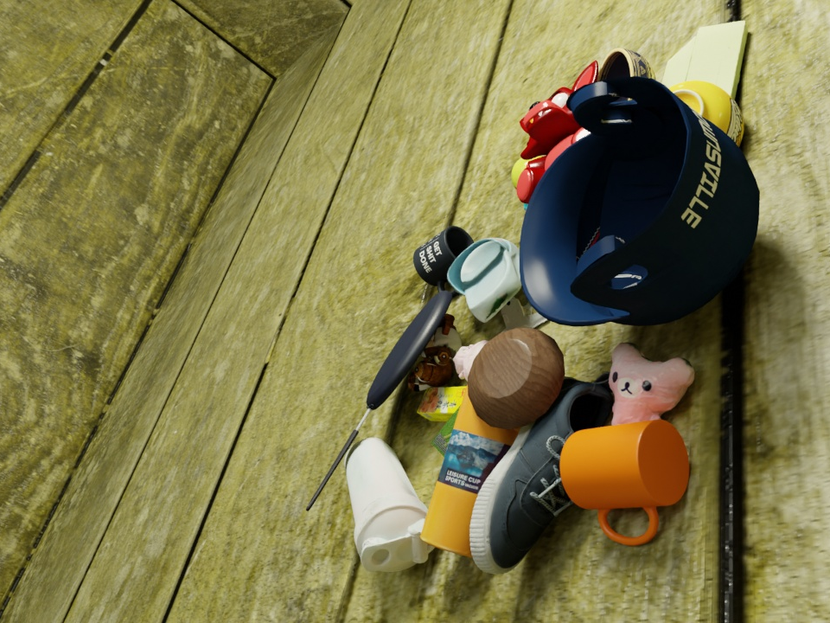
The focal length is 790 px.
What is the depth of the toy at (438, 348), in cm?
114.0
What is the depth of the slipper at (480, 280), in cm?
111.6
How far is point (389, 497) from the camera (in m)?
0.961
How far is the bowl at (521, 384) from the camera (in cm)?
84.5
